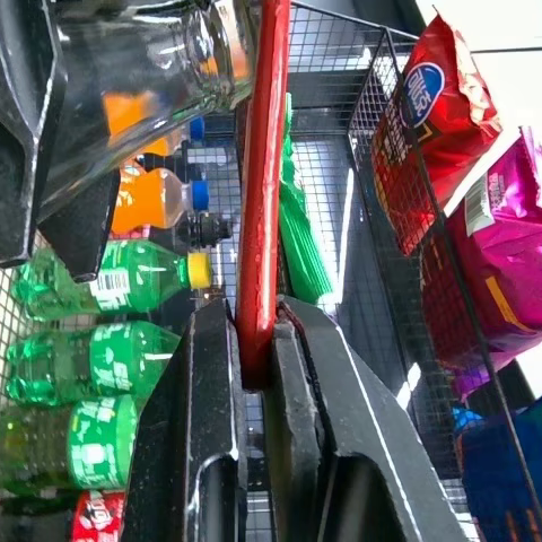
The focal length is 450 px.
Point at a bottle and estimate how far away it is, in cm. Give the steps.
Position in the image: (75, 446)
Edges: (53, 408), (60, 489)
Size in the image = sqrt((60 - 53)**2 + (489 - 408)**2) = 81 px
Actual size ~ 5.2 cm
Distance = focal length * actual size / size in the image = 450 * 5.2 / 81 = 28.9 cm
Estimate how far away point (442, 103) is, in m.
0.344
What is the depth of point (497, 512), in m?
0.288
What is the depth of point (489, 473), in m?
0.295
